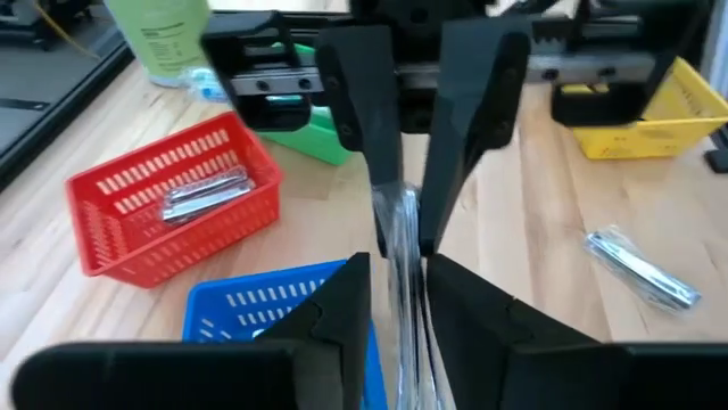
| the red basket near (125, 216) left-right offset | 236 millimeters left |
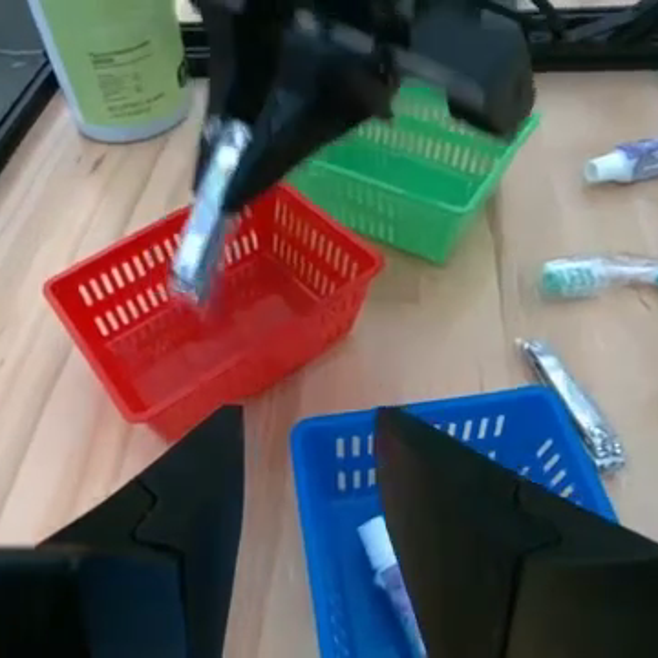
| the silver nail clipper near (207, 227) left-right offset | 32 millimeters left |
